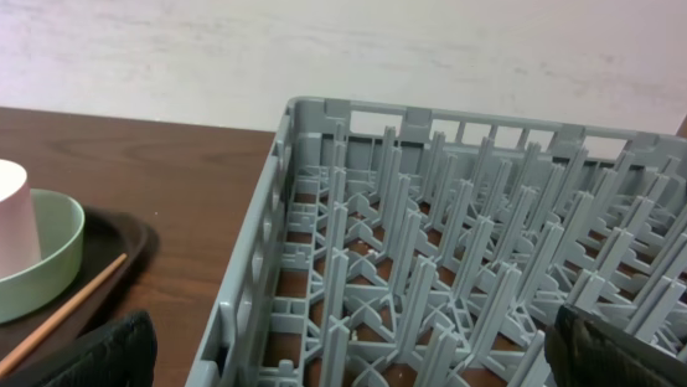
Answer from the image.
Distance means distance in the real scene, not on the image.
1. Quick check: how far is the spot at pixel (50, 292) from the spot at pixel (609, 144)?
roughly 63.3 cm
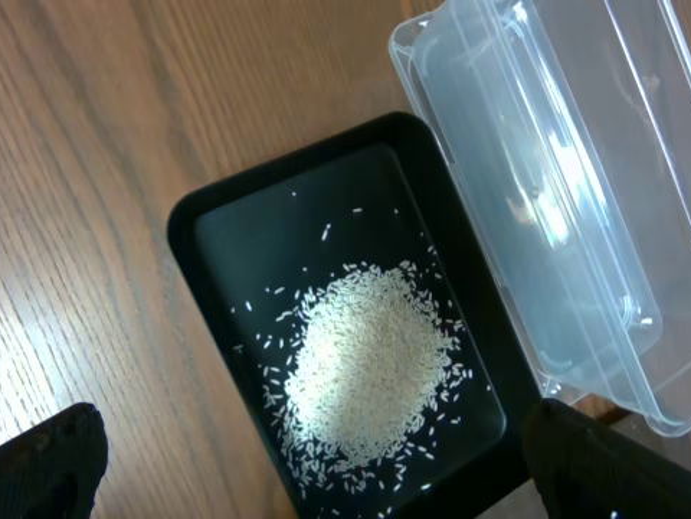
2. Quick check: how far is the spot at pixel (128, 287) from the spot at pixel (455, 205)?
roughly 22.1 cm
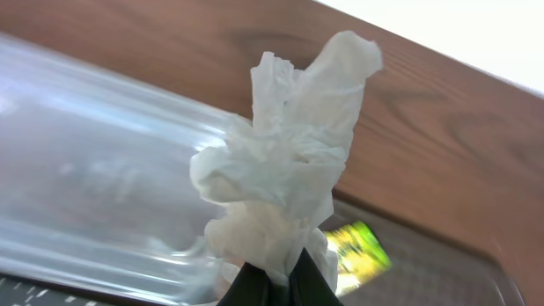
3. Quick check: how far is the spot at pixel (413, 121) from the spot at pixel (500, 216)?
roughly 16.2 cm
